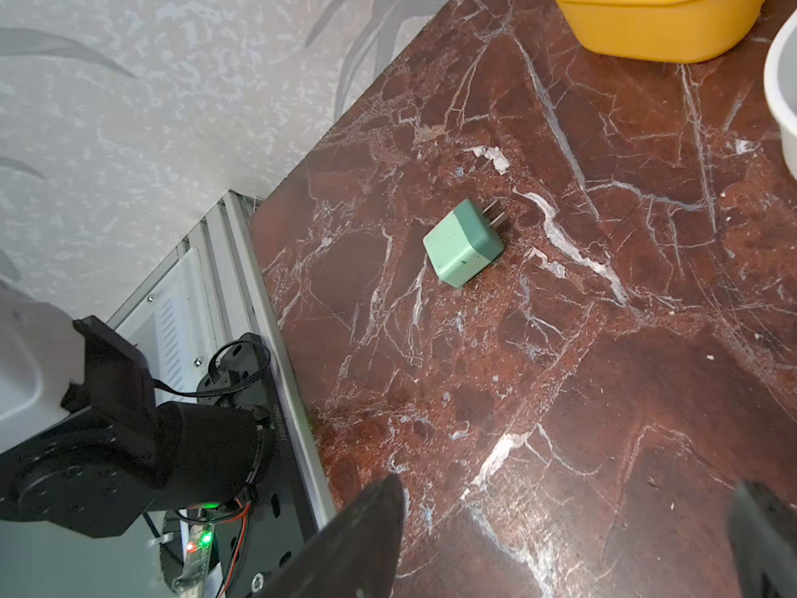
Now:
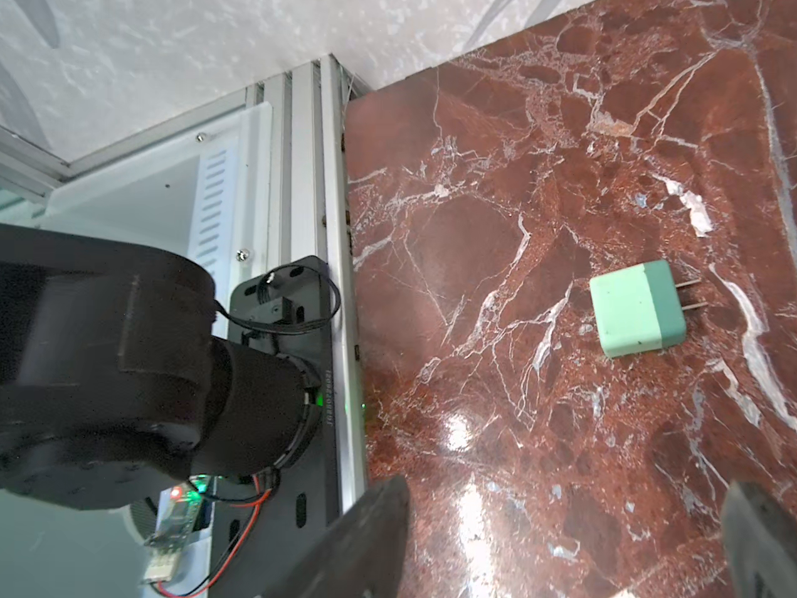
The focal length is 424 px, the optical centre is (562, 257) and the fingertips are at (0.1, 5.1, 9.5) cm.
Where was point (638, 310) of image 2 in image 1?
[454, 241]
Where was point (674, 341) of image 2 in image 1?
[494, 251]
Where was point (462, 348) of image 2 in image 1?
[364, 339]
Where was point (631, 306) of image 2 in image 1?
[450, 241]
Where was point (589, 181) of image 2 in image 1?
[423, 178]
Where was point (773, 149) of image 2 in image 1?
[537, 88]
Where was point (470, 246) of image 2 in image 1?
[354, 267]
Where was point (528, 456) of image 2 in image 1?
[423, 384]
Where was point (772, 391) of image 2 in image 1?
[569, 249]
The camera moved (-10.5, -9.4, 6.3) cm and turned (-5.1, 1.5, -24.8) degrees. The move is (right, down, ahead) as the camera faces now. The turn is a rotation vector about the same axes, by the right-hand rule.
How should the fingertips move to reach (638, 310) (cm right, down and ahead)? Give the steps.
In image 1: (454, 241)
Lens distortion: small
Without the rotation = (454, 241) rotated by (5.1, -1.5, 24.8) degrees = (466, 157)
Disparity in x = 466 - 638 = -172 px
Pixels from centre = 466 - 562 = -96 px
Depth = (focal length * move right - pixels from centre * move ahead) / disparity = (424 * (-10.5) - (-96) * 6.3) / (-172) = (-4452 - (-604.8)) / (-172) = -3847.2 / (-172) = 22.4 cm
Right of the camera ≈ 4.0 cm
Down from the camera ≈ 2.6 cm
From the fingertips = (right, down, depth) - fingertips = (4.0, 2.6, 22.4) - (0.1, 5.1, 9.5) = (3.9, -2.5, 12.9) cm
Would closing now pinch that exact spot? no
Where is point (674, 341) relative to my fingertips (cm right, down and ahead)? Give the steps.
In image 1: (494, 251)
Lens distortion: small
Without the rotation = (494, 251) rotated by (5.1, -1.5, 24.8) degrees = (499, 183)
Disparity in x = 499 - 674 = -175 px
Pixels from centre = 499 - 562 = -63 px
Depth = (focal length * move right - pixels from centre * move ahead) / disparity = (424 * (-10.5) - (-63) * 6.3) / (-175) = (-4452 - (-396.9)) / (-175) = -4055.1 / (-175) = 23.2 cm
Right of the camera ≈ 6.1 cm
Down from the camera ≈ 4.3 cm
From the fingertips = (right, down, depth) - fingertips = (6.1, 4.3, 23.2) - (0.1, 5.1, 9.5) = (6.0, -0.8, 13.7) cm
Would closing now pinch that exact spot? no
